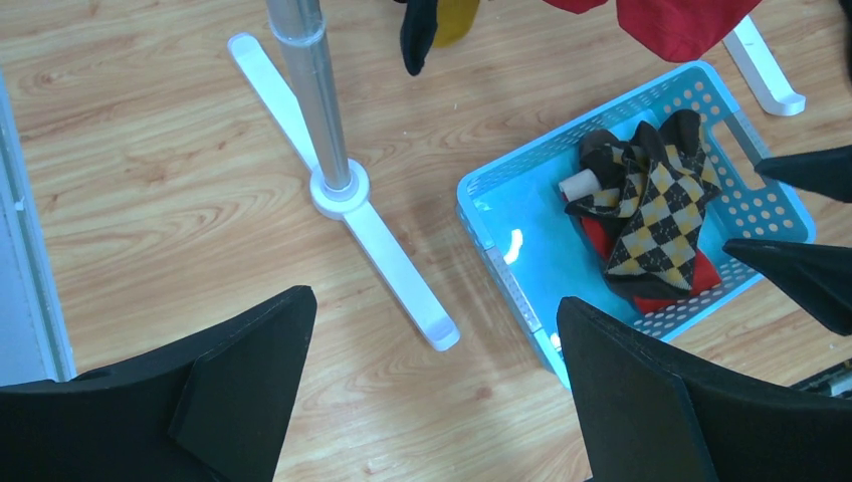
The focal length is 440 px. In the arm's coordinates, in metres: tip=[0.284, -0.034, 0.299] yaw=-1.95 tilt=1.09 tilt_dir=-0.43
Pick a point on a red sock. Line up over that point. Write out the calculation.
Red sock: at (705, 280)
Where the gripper would land: (405, 324)
Error right in the image ~ 0.282 m
Error up in the image ~ 0.044 m
Image right, in the arm's axes = (cos(yaw), sin(yaw)) = (cos(-1.95), sin(-1.95)) = (-0.370, -0.929)
Image up, in the arm's axes = (-sin(yaw), cos(yaw)) = (0.929, -0.370)
Move = error right * image right + error up * image up = 0.282 * (-0.370, -0.929) + 0.044 * (0.929, -0.370) = (-0.063, -0.278) m
New position = tip + move = (0.284, -0.034) + (-0.063, -0.278) = (0.221, -0.312) m
Length of the move = sqrt((-0.063)**2 + (-0.278)**2) = 0.285 m
Lined up to begin with (within 0.02 m)? 0.285 >= 0.02, so no
